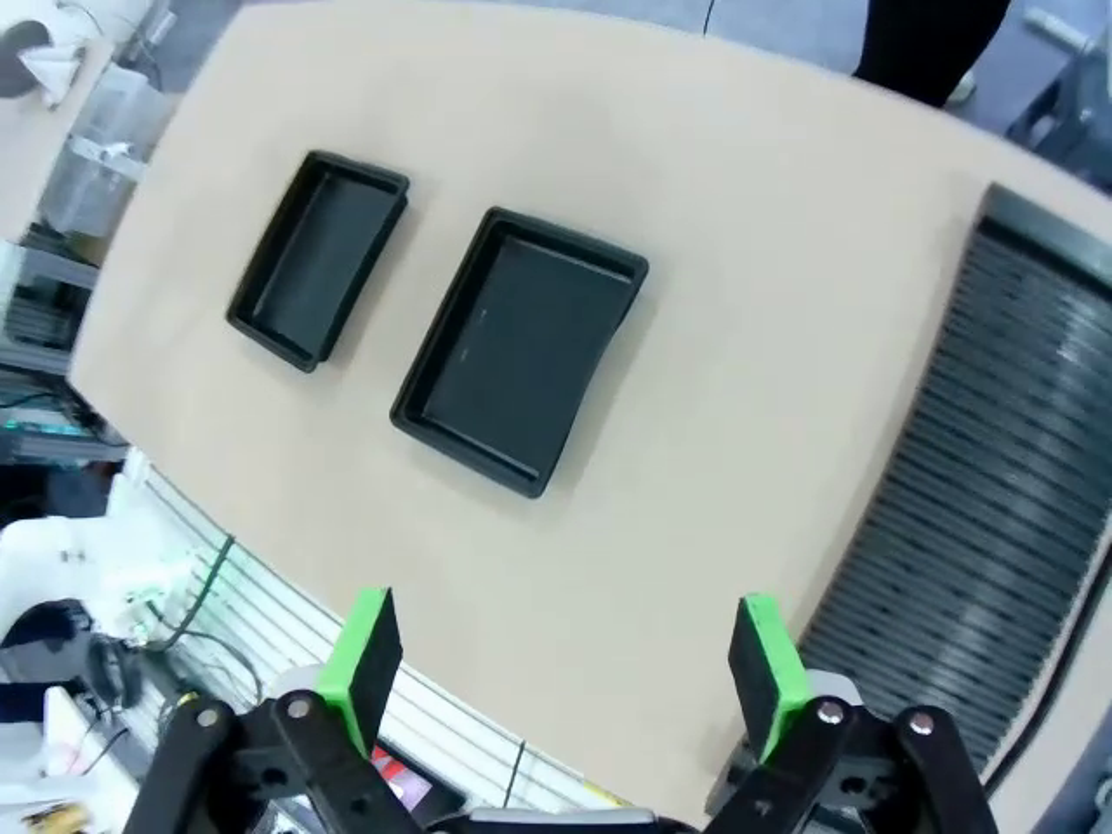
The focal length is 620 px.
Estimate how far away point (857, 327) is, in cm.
39.8
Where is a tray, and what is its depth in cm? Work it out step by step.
Location: (539, 299)
Opposite edges: (462, 461), (570, 232)
Apparent size = sqrt((570 - 462)**2 + (461 - 232)**2) = 253 px
Physical size ~ 18.7 cm
Depth = focal length * physical size / apparent size = 620 * 18.7 / 253 = 45.8 cm
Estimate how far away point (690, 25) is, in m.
1.370
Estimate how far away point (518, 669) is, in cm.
45.5
